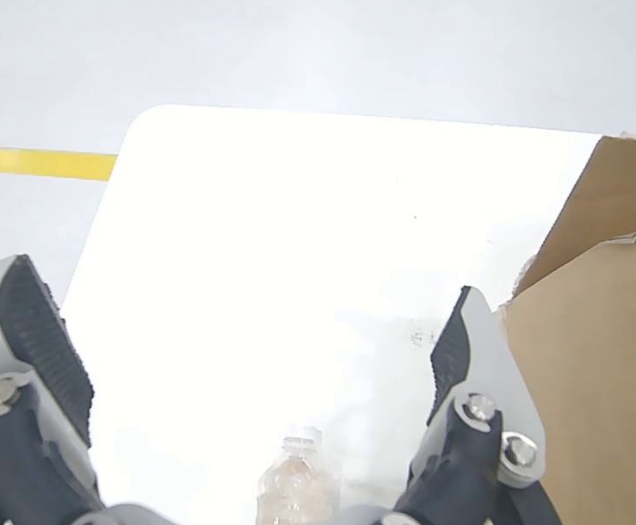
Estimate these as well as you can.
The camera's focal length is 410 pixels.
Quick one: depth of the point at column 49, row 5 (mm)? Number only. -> 1524
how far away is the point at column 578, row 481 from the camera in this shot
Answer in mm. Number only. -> 195
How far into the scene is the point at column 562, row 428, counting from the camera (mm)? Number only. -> 212
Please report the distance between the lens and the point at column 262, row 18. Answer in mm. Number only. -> 1467
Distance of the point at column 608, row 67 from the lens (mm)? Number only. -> 1388
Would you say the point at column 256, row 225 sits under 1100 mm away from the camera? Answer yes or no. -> Yes.
